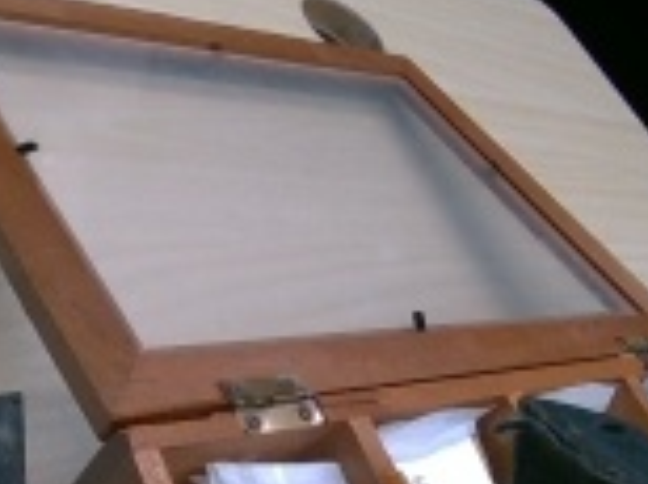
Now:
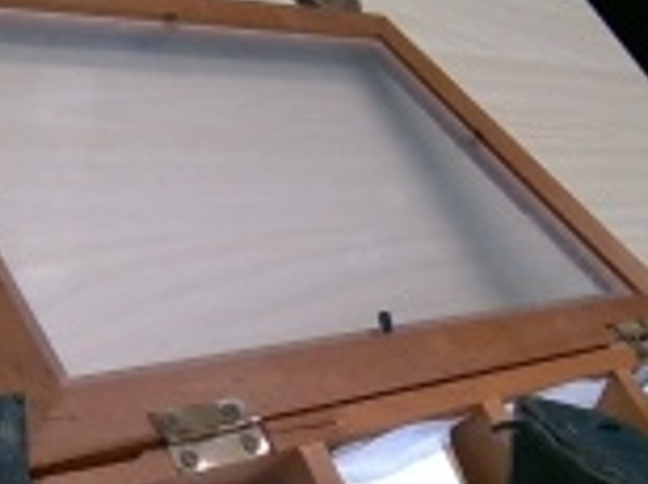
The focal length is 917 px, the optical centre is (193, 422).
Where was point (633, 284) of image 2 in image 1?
[638, 305]
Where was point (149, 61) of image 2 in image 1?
[197, 85]
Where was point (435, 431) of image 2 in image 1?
[464, 419]
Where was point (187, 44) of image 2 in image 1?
[231, 71]
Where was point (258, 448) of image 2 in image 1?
[313, 418]
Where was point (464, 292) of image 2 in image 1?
[486, 301]
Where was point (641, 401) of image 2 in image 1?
out of view
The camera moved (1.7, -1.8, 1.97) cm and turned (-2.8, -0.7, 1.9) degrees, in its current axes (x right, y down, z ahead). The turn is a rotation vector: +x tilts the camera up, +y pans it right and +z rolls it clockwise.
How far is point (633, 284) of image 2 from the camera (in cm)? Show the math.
In image 1: (638, 305)
Lens distortion: small
With the camera's turn undone = (638, 305) rotated by (2.8, 0.7, -1.9) degrees = (651, 243)
Disparity in y = 243 - 284 = -41 px
Pixels from centre = 243 - 422 = -179 px
Depth = (focal length × move down - pixels from centre × move ahead) / disparity = (917 × (-1.8) - (-179) × 1.97) / (-41) = (-1650.6 - (-352.63)) / (-41) = -1297.97 / (-41) = 31.7 cm
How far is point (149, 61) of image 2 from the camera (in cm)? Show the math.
In image 1: (197, 85)
Lens distortion: small
With the camera's turn undone = (197, 85) rotated by (2.8, 0.7, -1.9) degrees = (196, 33)
Disparity in x = 196 - 149 = 47 px
Pixels from centre = 196 - 193 = 3 px
Depth = (focal length × move right - pixels from centre × move ahead) / disparity = (917 × 1.7 - 3 × 1.97) / 47 = (1558.9 - 5.91) / 47 = 1552.99 / 47 = 33.0 cm
